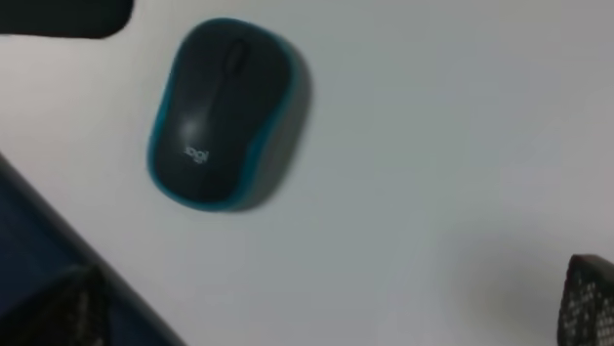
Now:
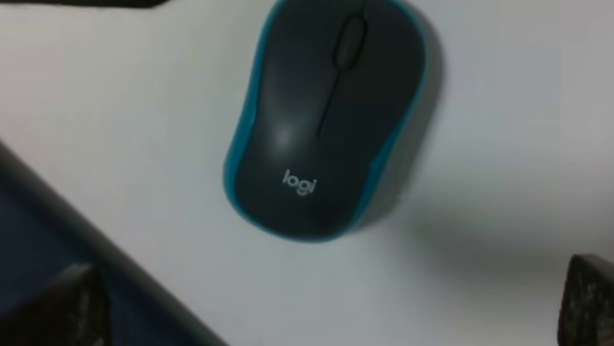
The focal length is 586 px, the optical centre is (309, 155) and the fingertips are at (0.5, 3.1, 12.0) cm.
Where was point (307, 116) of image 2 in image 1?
[202, 107]
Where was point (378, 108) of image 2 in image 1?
[253, 104]
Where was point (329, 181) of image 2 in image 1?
[218, 153]
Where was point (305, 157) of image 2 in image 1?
[200, 135]
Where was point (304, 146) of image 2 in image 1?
[199, 127]
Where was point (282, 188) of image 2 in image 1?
[185, 158]
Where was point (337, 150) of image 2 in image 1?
[223, 131]
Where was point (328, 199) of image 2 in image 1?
[220, 172]
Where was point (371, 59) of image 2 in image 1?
[249, 69]
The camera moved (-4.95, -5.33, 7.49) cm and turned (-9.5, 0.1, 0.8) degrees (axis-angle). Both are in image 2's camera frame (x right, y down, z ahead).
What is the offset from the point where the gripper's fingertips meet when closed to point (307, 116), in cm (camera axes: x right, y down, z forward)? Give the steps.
Same point in image 1: (202, 107)
Lens distortion: small
With the camera's turn undone = (202, 107) rotated by (9.5, -0.1, -0.8) degrees = (197, 8)
Shift in x = 197 - 307 = -110 px
Pixels from centre = 197 - 309 = -112 px
Depth = (focal length × move right - pixels from centre × move ahead) / shift = (586 × (-4.95) - (-112) × 7.49) / (-110) = (-2900.7 - (-838.88)) / (-110) = -2061.82 / (-110) = 18.7 cm
Right of the camera = (x - centre x) × depth / focal length = (307 - 309) × 18.7 / 586 = -0.1 cm
Down from the camera = (y - centre y) × depth / focal length = (116 - 155) × 18.7 / 586 = -1.2 cm
Offset = (right, down, depth) - fingertips = (-0.1, -1.2, 18.7) - (0.5, 3.1, 12.0) = (-0.6, -4.3, 6.7) cm
Between the fingers? no
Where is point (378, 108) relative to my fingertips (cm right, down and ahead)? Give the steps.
Same point in image 1: (253, 104)
Lens distortion: small
With the camera's turn undone = (253, 104) rotated by (9.5, -0.1, -0.8) degrees = (249, 5)
Shift in x = 249 - 378 = -129 px
Pixels from centre = 249 - 309 = -60 px
Depth = (focal length × move right - pixels from centre × move ahead) / shift = (586 × (-4.95) - (-60) × 7.49) / (-129) = (-2900.7 - (-449.4)) / (-129) = -2451.3 / (-129) = 19.0 cm
Right of the camera = (x - centre x) × depth / focal length = (378 - 309) × 19.0 / 586 = 2.2 cm
Down from the camera = (y - centre y) × depth / focal length = (108 - 155) × 19.0 / 586 = -1.5 cm
Offset = (right, down, depth) - fingertips = (2.2, -1.5, 19.0) - (0.5, 3.1, 12.0) = (1.7, -4.6, 7.0) cm
Between the fingers? no
